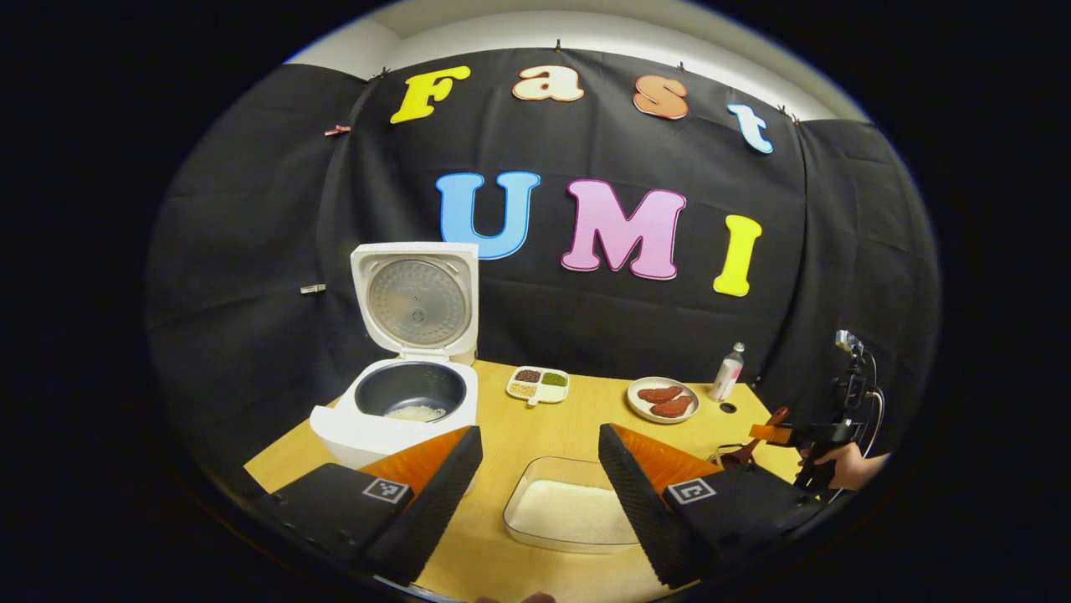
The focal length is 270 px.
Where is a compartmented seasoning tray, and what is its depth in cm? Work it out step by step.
Location: (537, 383)
Edges: (507, 381), (567, 391)
Size in the image = sqrt((567 - 507)**2 + (391 - 381)**2) = 61 px
Physical size ~ 16.2 cm
Depth = focal length * physical size / size in the image = 270 * 16.2 / 61 = 71.7 cm
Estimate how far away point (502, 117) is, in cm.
64.0
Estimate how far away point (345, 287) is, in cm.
84.5
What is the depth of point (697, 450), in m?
0.427
